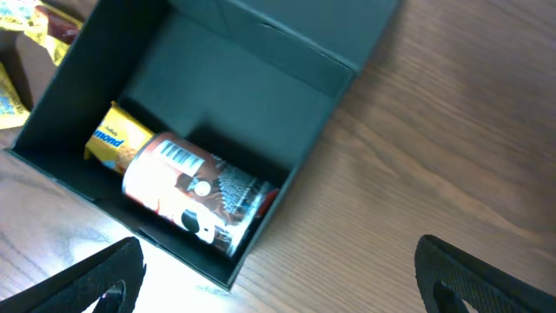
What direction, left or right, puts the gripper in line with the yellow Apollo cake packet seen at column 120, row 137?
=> Left
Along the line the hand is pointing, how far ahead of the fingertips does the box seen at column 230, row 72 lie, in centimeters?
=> 21.9 cm
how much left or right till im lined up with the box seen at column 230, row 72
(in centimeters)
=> 4.6 cm left
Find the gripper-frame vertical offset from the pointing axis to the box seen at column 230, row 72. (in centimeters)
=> 2.9 cm up
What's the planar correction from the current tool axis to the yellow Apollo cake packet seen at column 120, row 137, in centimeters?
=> 14.2 cm left / 2.0 cm down
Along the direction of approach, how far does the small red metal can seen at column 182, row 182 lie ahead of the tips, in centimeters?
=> 11.2 cm
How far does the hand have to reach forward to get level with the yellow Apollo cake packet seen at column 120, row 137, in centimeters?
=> 16.5 cm
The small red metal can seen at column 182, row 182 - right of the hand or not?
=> No
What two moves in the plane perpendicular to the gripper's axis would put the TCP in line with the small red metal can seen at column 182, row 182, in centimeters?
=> 7.0 cm left / 3.5 cm down
